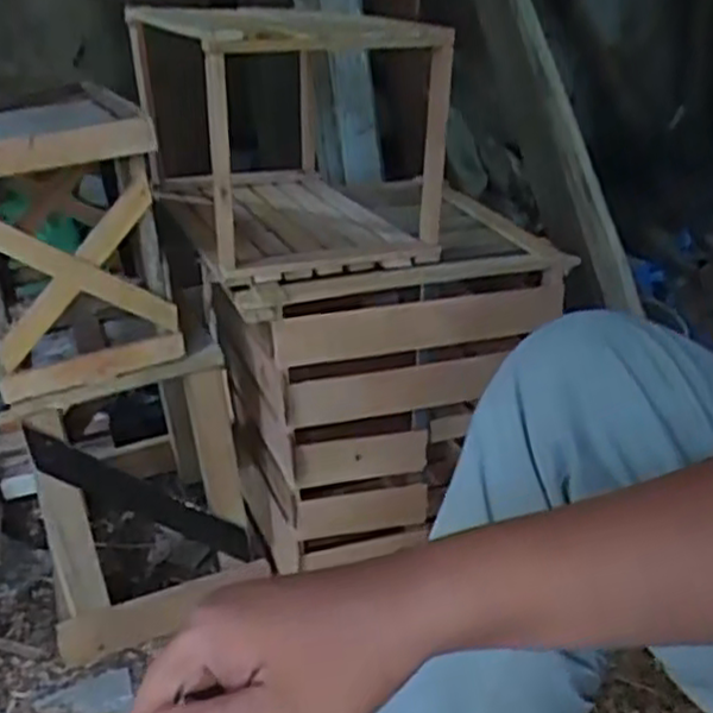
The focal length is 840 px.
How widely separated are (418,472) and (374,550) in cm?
11.2

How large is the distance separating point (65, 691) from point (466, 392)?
0.572 m

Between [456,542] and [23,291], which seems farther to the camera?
[23,291]

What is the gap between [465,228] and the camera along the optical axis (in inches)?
41.68

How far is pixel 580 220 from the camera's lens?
4.785 ft

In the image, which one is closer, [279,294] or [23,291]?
[279,294]

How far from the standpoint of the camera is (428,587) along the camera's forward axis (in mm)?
341

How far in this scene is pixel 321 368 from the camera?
89.7 centimetres

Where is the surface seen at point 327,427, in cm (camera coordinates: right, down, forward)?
(-3.3, 7.9, 93.1)

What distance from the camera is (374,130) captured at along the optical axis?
1523 millimetres

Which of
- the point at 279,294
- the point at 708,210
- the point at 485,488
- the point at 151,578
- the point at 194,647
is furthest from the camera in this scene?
the point at 708,210

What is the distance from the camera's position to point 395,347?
92.1 centimetres

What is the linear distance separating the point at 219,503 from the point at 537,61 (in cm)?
112.5

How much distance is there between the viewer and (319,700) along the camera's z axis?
0.317m

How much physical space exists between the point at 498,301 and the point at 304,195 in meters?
0.317

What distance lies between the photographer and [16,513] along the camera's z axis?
1.244 meters

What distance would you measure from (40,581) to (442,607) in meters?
0.939

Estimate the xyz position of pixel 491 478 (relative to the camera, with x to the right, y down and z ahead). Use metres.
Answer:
(0.087, 0.079, 0.542)

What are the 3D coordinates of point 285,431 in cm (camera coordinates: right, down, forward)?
(-7.8, 8.3, 92.1)

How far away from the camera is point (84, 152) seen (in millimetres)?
765

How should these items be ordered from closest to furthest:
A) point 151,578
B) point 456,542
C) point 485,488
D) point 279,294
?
point 456,542, point 485,488, point 279,294, point 151,578

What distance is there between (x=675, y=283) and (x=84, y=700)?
153.5 cm
